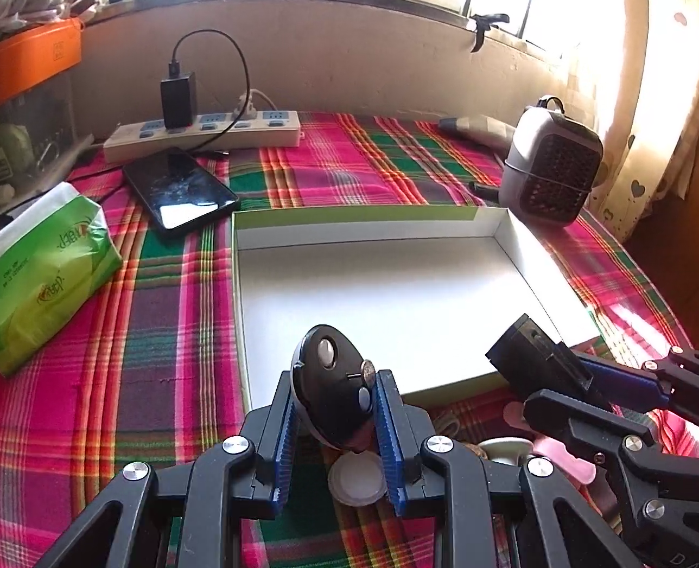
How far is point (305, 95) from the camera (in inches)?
19.30

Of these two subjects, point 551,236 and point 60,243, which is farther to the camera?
point 551,236

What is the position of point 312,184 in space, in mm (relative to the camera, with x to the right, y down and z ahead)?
(-36, -99, 321)

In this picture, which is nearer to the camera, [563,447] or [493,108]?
[563,447]

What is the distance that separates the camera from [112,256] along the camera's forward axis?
0.199 meters

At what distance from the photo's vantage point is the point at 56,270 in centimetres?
15.6

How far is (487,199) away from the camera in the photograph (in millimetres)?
371

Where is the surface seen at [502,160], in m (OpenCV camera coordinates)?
(0.249, -0.201, 0.477)

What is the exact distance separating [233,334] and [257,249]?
0.248 ft

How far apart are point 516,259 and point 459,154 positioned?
0.251 metres

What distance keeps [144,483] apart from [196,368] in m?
0.124

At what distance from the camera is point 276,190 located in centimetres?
30.6

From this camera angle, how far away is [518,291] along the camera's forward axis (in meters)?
0.260

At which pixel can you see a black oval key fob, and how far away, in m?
(336,388), 0.104 m

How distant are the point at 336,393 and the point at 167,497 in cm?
6.1

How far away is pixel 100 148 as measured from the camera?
1.152ft

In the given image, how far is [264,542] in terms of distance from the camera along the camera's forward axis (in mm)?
118

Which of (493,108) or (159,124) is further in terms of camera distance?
(493,108)
